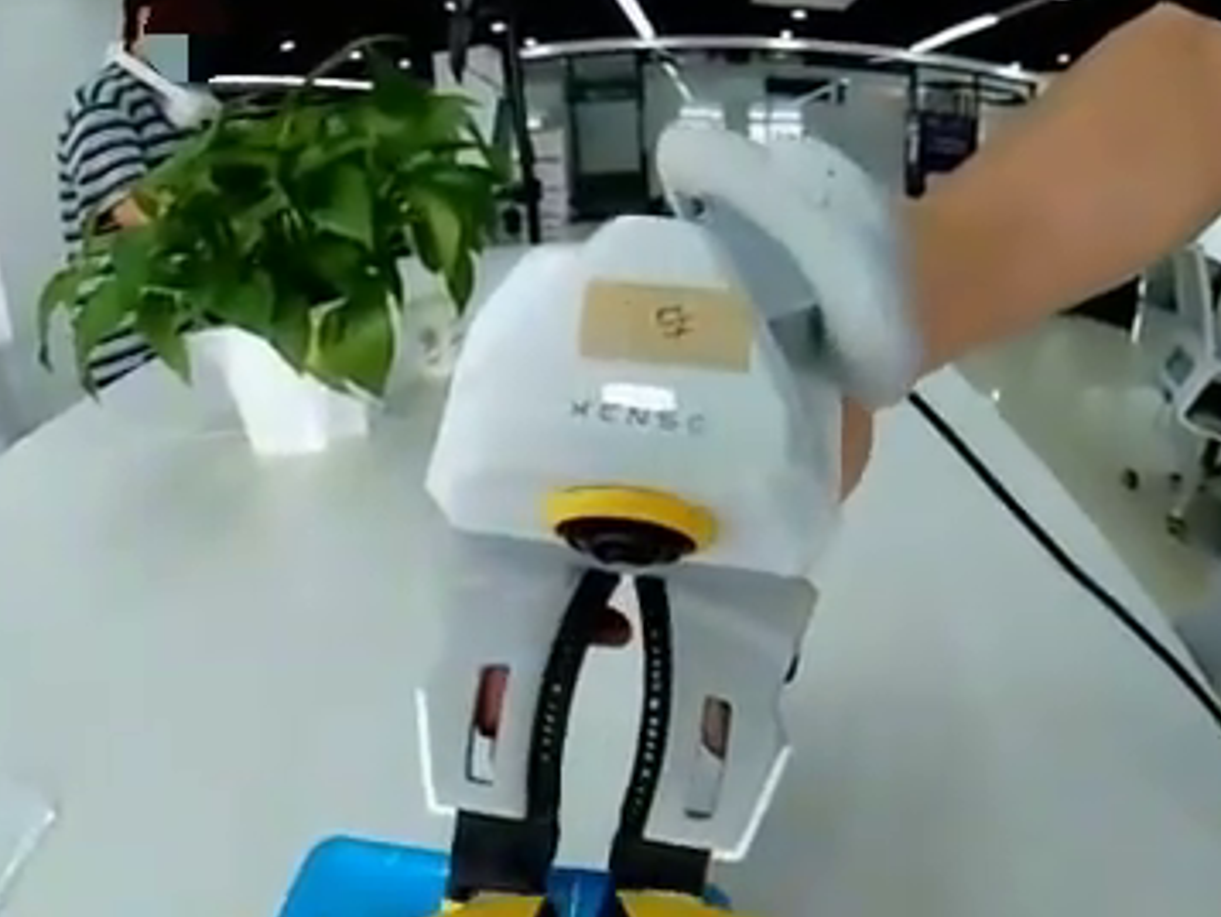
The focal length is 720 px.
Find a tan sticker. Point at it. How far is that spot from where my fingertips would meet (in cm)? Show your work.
Where the fingertips would meet: at (595, 908), depth ~ 11.6 cm
Tan sticker: at (685, 326), depth ~ 9.9 cm
Ahead = object depth - fingertip depth = 9.9 - 11.6 = -1.7 cm
Right of the fingertips ~ 1.2 cm
Down from the fingertips ~ -9.3 cm
Total distance = sqrt(ahead**2 + right**2 + down**2) = sqrt((-1.7)**2 + 1.2**2 + (-9.3)**2) = 9.5 cm
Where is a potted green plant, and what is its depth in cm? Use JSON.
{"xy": [299, 224], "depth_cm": 44.1}
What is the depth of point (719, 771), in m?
0.150
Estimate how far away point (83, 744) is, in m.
0.301
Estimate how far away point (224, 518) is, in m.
0.501
